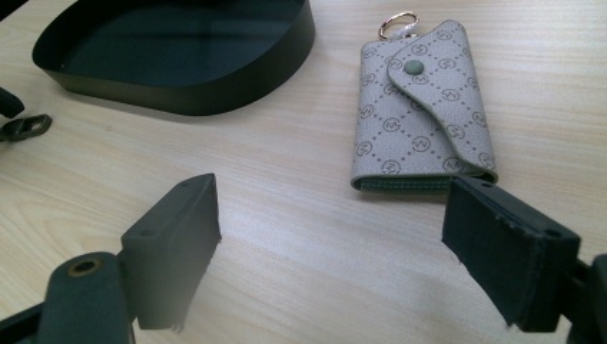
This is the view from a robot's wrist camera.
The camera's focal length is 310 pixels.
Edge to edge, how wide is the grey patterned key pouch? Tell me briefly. 0.062 meters or so.
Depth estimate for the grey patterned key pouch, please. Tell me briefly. The camera is 0.151 meters from the grey patterned key pouch.
